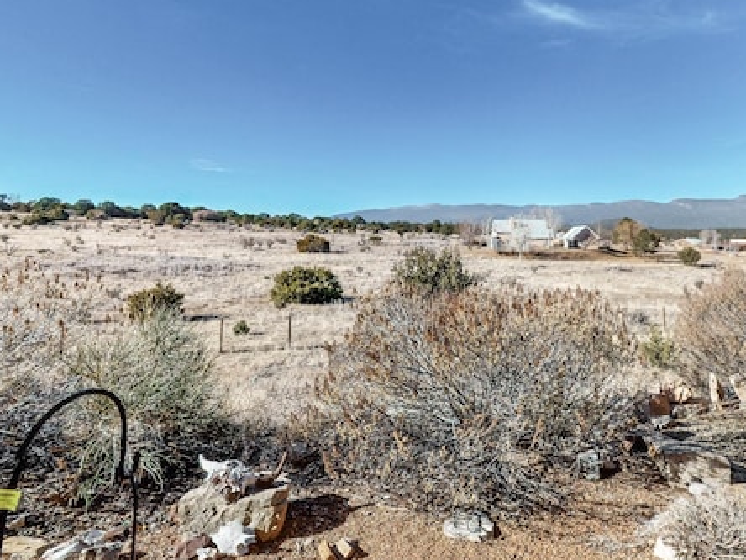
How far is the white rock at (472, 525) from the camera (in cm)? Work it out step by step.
Endpoints: (442, 525), (497, 531)
Real size ≈ 40.9 cm
Size in the image = √((497 − 442)² + (531 − 525)²) = 55 px
Focal length ≈ 470 px
Depth = focal length × real size ÷ size in the image = 470 × 40.9 ÷ 55 = 349.5 cm
